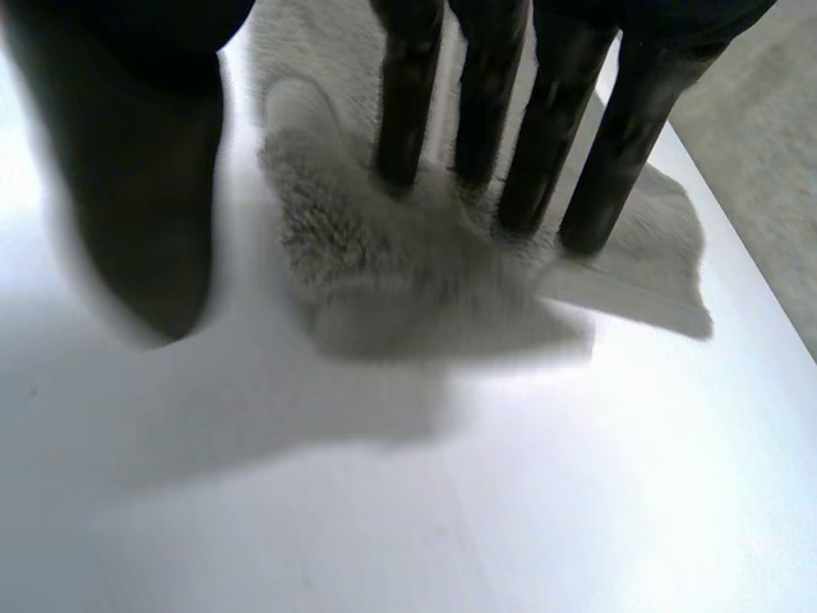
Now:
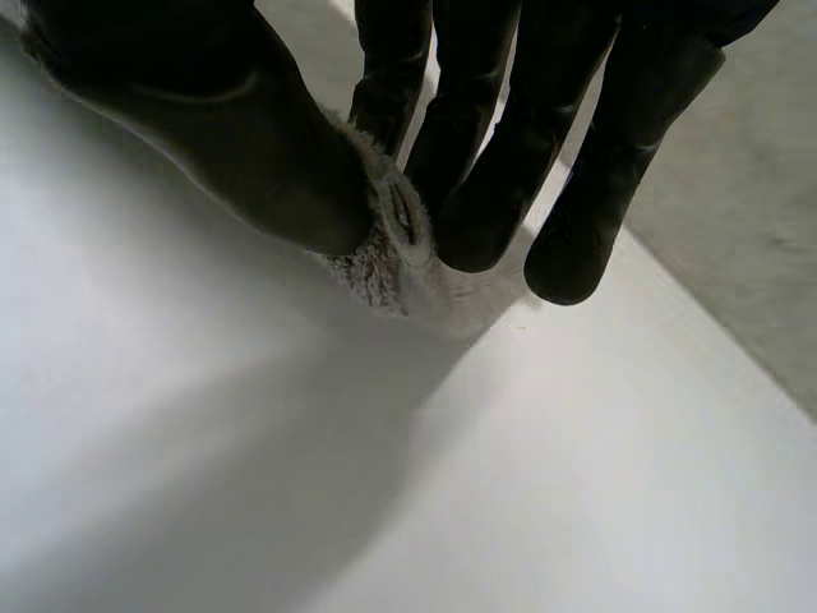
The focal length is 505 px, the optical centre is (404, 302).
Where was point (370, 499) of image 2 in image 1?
out of view
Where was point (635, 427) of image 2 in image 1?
out of view
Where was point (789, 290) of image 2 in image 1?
out of view
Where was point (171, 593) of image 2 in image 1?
out of view
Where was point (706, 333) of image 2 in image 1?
out of view
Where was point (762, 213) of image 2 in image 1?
out of view
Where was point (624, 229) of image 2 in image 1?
[795, 332]
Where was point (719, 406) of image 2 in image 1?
out of view
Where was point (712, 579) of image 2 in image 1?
out of view
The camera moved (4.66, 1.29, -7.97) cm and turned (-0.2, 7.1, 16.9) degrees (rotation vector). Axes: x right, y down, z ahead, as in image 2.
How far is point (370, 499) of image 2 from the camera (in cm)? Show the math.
Same point in image 1: out of view, so can't triangulate
Depth by eye ~ 21.1 cm
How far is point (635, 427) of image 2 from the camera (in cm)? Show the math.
Same point in image 1: out of view, so can't triangulate
Depth by eye ~ 35.1 cm
